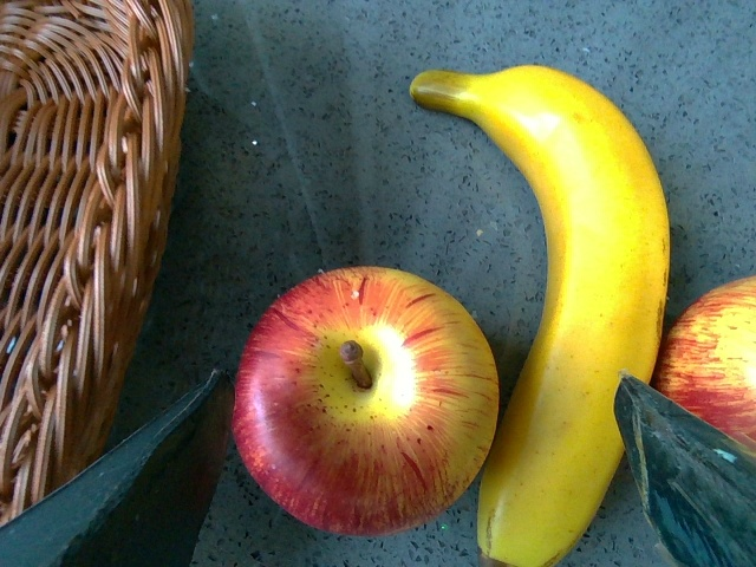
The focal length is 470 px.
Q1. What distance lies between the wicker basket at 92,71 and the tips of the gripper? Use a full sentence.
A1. From the end effector fingertips to the wicker basket at 92,71 it is 20.3 centimeters.

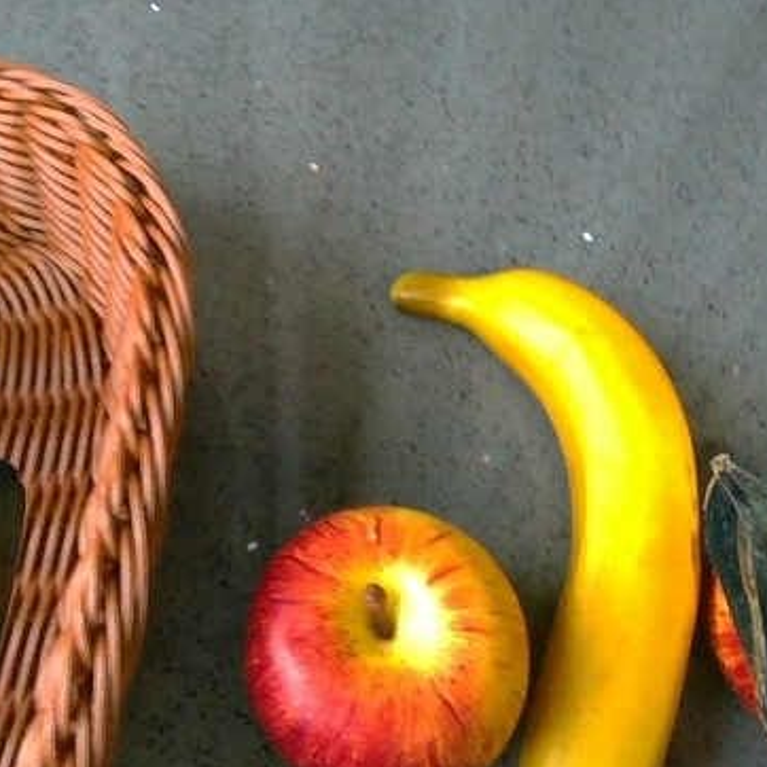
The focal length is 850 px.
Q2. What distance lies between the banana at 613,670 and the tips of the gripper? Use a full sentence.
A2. From the end effector fingertips to the banana at 613,670 it is 16.2 centimeters.

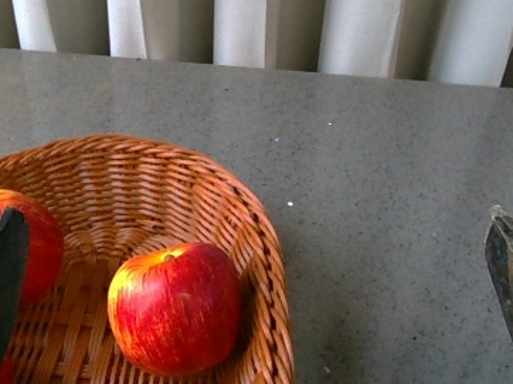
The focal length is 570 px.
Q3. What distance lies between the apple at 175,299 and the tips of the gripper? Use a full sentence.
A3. From the end effector fingertips to the apple at 175,299 it is 19.7 centimeters.

